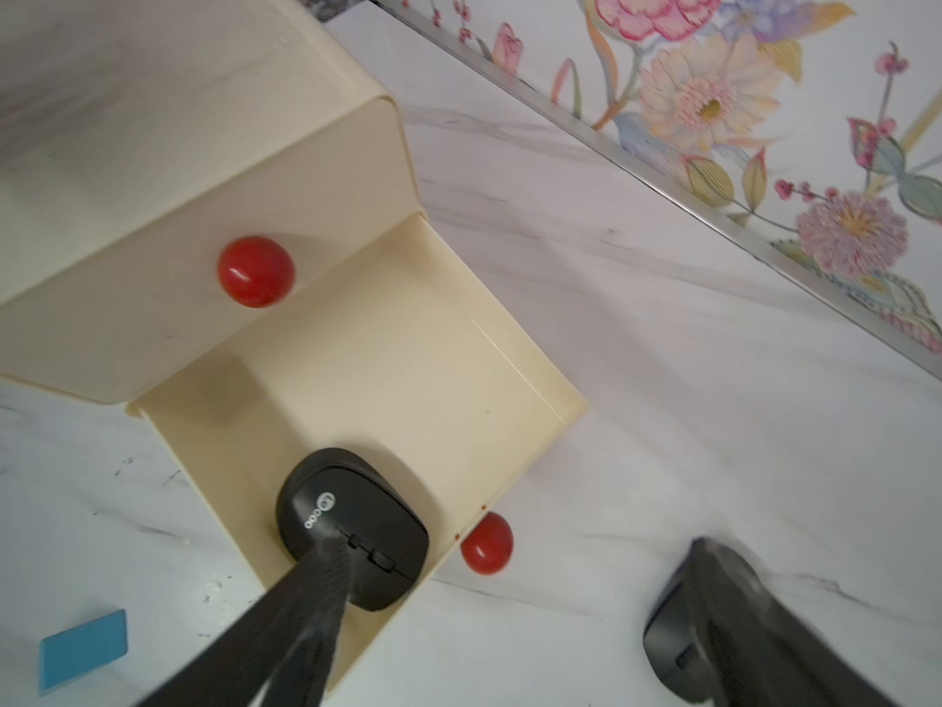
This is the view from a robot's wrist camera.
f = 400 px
Q1. Looking at a transparency of this image from its reverse side, is the mice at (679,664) to the left or right?
A1. left

Q2. Rotate the picture so its left edge becomes the top. Is the black mouse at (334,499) now below or above the mice?
A2. above

Q3. If the gripper traveled in a straight line from the camera to each object, which trip would be shorter, the red knob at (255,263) or the mice?
A3. the red knob

Q4. If the gripper's lateral error is its position minus the black mouse's, with rightward positive in the camera view, is that error negative or positive?
A4. positive

Q5. Turn the image a quarter turn counterclockwise. Which of the red knob or the black mouse would then be further right?
A5. the black mouse

Q6. For a time-of-flight sensor at the lens, would the mice or the red knob return its echo later? Answer the red knob or the mice.
A6. the mice

